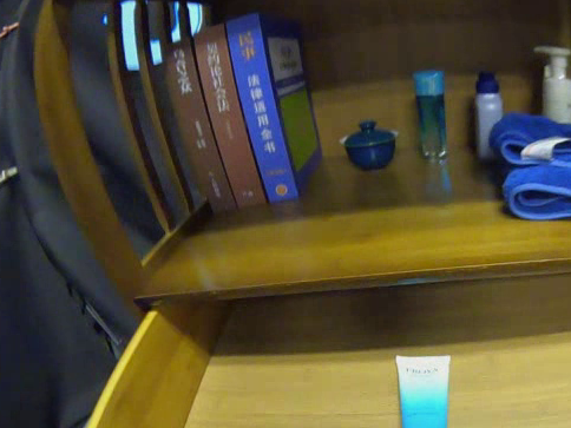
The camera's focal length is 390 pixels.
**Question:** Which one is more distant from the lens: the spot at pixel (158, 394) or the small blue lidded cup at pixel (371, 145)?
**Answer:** the small blue lidded cup

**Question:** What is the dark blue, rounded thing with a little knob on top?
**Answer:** A small lidded pot

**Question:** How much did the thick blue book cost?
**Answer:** Can't tell from the photo

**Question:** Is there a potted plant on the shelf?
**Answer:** No, there's no plant

